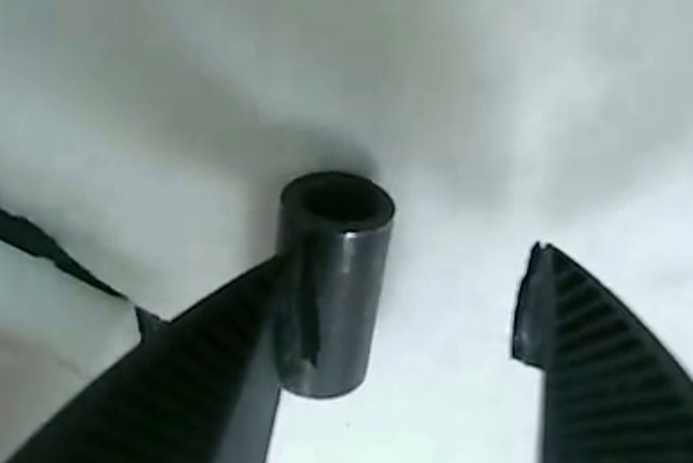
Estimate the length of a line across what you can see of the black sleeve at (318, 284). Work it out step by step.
Actual span ≈ 1.6 cm
Edges: (283, 281), (381, 290)
Span in the image = sqrt((381 - 283)^2 + (290 - 281)^2) = 98 px
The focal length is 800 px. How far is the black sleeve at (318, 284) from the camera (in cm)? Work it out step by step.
Distance = focal length * actual span / span in the image = 800 * 1.6 / 98 = 13.1 cm
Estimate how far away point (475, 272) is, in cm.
13.9
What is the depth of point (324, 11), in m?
0.117
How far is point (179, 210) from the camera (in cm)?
13.9
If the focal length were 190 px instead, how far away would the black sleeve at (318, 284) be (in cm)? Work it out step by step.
Distance = focal length * actual span / span in the image = 190 * 1.6 / 98 = 3.1 cm
